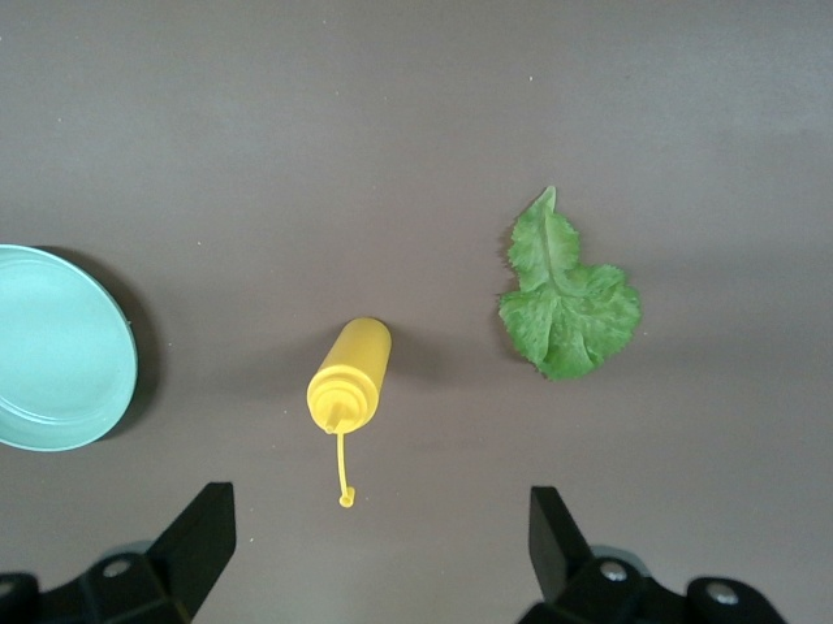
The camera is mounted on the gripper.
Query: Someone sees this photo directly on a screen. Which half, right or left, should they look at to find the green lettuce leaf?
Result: Right
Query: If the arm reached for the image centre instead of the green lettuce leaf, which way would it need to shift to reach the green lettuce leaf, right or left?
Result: Right
